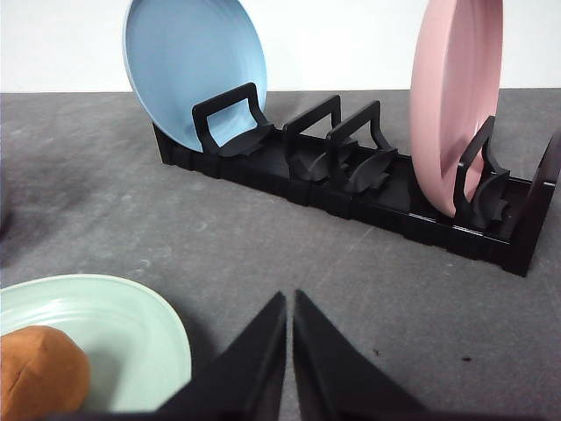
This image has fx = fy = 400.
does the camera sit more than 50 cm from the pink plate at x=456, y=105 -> no
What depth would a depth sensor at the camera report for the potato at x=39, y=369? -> 19.0 cm
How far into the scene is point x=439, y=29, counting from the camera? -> 23.9 cm
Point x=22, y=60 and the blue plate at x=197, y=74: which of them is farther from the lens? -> point x=22, y=60
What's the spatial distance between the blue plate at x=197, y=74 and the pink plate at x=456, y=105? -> 29.0 cm
